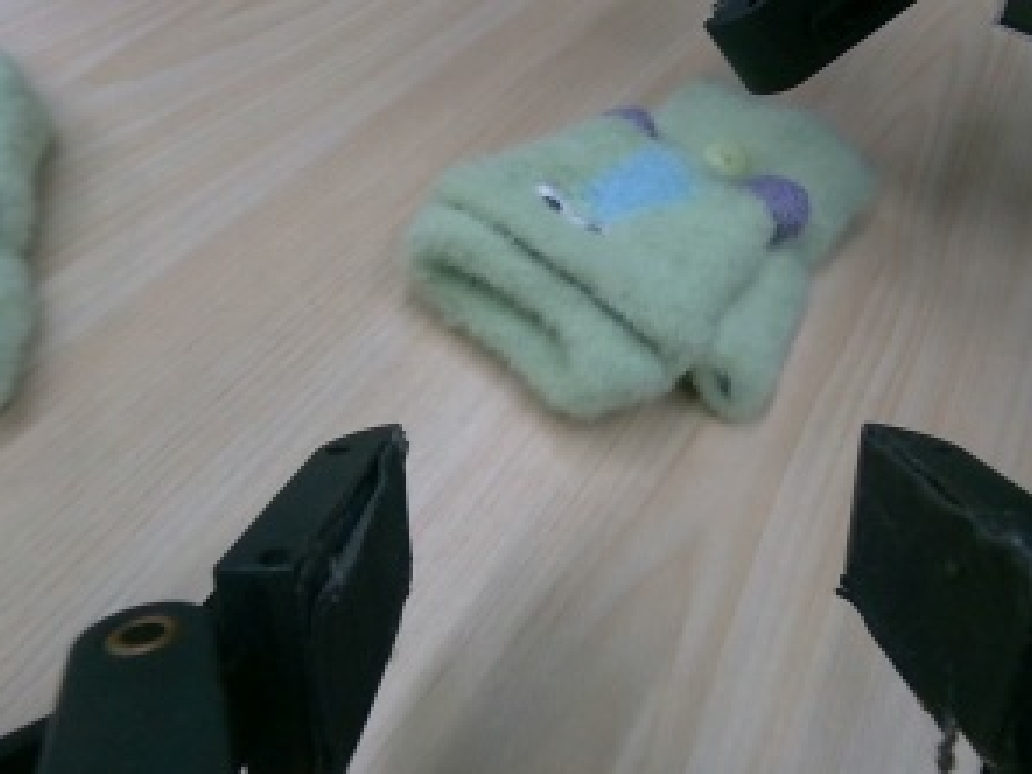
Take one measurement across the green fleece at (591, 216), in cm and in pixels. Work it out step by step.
Actual span ≈ 8.2 cm
Edges: (480, 162), (798, 317)
Span in the image = √((798 − 480)² + (317 − 162)²) = 354 px
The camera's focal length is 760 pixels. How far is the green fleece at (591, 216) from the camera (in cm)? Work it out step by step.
Depth = focal length × actual span / span in the image = 760 × 8.2 / 354 = 17.6 cm
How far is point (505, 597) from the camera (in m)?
0.138
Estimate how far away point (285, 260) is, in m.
0.174
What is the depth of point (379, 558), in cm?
8.4
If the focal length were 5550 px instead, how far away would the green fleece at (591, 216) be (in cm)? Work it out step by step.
Depth = focal length × actual span / span in the image = 5550 × 8.2 / 354 = 128.6 cm
